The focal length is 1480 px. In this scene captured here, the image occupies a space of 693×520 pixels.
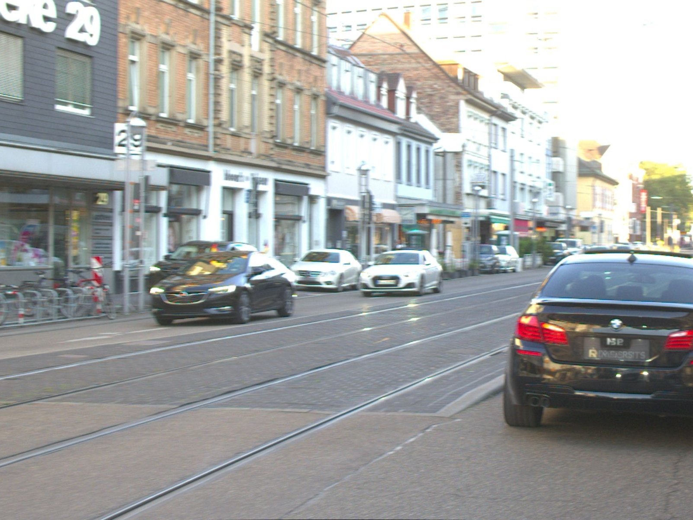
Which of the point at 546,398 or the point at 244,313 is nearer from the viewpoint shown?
the point at 546,398

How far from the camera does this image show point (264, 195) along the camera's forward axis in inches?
1828

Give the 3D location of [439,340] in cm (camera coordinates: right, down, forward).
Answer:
(143, 122, 2268)

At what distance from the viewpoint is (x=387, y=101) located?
71714 mm

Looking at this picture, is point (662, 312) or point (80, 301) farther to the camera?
point (80, 301)

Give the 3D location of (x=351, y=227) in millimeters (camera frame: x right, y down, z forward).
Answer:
(241, -1417, 64717)

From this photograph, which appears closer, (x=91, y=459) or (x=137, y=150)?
(x=91, y=459)

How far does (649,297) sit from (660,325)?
21 centimetres

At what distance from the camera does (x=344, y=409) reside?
44.1 feet

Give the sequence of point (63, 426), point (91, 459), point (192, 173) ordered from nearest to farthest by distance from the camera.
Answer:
point (91, 459)
point (63, 426)
point (192, 173)

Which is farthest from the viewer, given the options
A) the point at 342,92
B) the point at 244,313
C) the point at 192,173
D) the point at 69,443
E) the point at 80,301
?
the point at 342,92

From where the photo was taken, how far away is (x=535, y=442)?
11.6 m

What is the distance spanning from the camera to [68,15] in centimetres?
3764

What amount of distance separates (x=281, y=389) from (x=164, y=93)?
29.9 metres

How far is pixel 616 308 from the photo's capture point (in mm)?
10754

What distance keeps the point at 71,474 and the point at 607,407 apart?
3.85 metres

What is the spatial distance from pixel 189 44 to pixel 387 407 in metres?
33.7

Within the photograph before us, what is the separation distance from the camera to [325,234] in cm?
6153

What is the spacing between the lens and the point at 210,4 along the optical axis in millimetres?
47282

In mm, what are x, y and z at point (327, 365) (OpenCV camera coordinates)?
(-230, 1280, 18150)

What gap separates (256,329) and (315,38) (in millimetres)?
34899

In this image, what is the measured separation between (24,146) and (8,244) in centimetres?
396

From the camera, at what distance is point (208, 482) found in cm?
942
